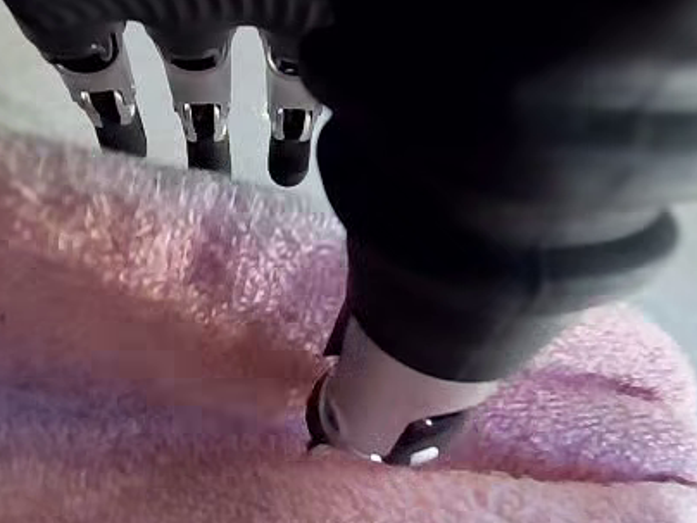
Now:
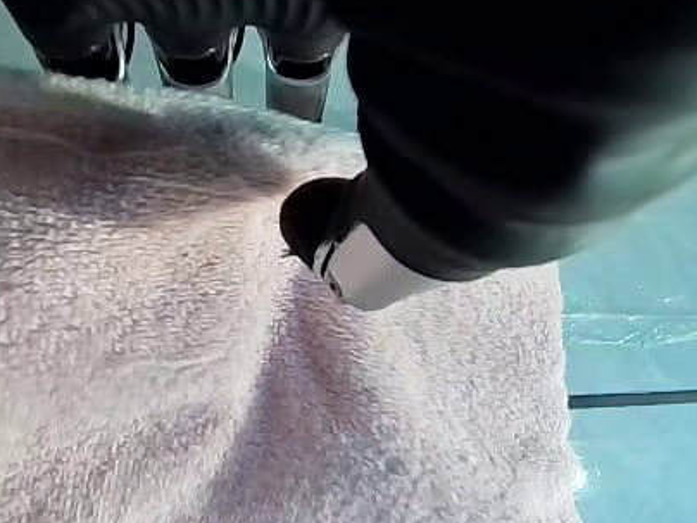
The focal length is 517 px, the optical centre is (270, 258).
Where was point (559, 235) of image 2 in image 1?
on the gripper
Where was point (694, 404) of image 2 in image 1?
out of view
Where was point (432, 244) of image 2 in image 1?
on the gripper
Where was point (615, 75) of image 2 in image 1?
on the gripper
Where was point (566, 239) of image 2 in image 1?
on the gripper
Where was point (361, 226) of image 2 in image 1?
moved
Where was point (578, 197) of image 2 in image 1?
on the gripper
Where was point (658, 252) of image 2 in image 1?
out of view
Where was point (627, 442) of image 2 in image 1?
out of view
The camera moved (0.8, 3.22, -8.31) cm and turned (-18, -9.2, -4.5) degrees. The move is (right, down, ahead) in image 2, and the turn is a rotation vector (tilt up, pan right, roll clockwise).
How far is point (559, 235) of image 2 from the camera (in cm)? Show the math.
Match in image 1: it moves with the camera, so can't triangulate
Depth: about 6.2 cm
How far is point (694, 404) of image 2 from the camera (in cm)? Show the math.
Match in image 1: out of view, so can't triangulate
Depth: about 27.0 cm
